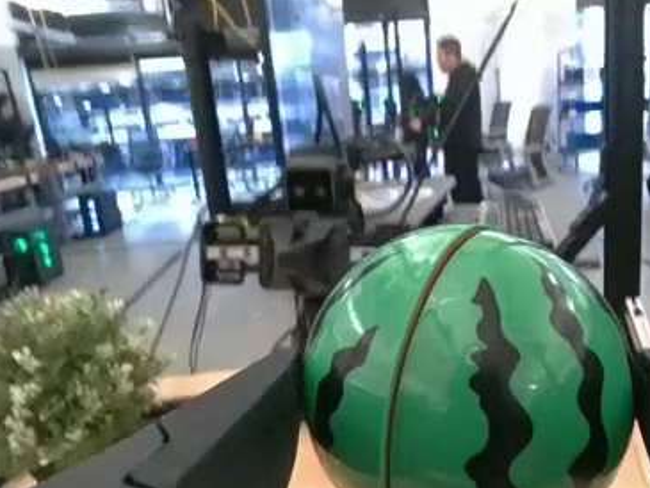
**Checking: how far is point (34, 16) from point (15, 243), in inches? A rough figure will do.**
66 inches

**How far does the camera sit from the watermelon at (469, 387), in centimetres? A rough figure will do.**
8 centimetres

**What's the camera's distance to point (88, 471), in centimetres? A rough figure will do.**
7 centimetres

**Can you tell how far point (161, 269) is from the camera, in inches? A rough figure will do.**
176 inches

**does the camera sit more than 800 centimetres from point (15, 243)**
No

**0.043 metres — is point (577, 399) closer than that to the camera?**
No

